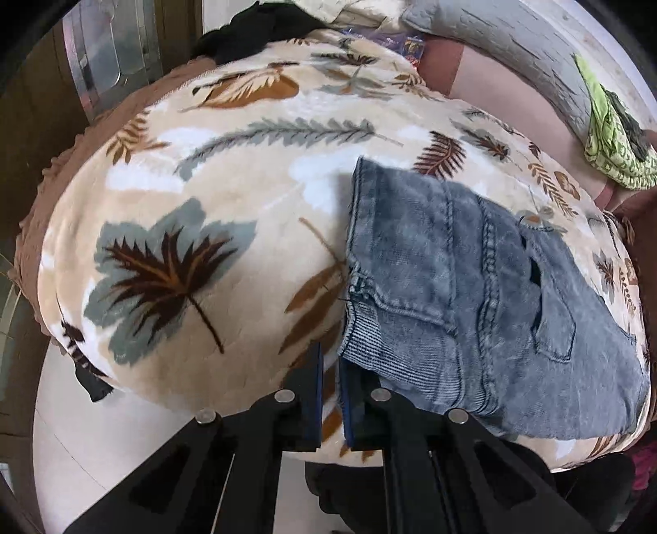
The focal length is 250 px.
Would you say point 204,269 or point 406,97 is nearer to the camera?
point 204,269

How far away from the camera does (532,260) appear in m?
0.158

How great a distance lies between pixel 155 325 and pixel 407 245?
175 mm

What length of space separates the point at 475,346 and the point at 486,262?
0.196ft

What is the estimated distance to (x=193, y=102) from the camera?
242 millimetres

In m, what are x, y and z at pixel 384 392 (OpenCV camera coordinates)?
(0.019, 0.037, 0.077)

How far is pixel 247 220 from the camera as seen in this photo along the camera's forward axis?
0.177 m

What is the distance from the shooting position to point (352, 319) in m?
0.117

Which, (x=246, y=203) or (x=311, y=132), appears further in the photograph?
(x=311, y=132)

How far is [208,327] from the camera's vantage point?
14.5 centimetres

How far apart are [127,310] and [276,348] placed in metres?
0.117

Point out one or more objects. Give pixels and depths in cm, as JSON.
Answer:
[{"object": "leaf-patterned blanket", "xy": [205, 206], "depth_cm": 17.8}, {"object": "pants", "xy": [472, 296], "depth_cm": 14.2}]

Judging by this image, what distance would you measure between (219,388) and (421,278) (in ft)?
0.461

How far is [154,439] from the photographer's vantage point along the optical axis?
121 millimetres

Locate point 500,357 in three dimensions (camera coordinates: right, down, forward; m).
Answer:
(0.114, 0.049, 0.132)

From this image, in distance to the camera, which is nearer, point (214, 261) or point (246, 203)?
point (214, 261)

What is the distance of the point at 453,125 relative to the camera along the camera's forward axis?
0.338 m

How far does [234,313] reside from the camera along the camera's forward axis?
15.0 cm
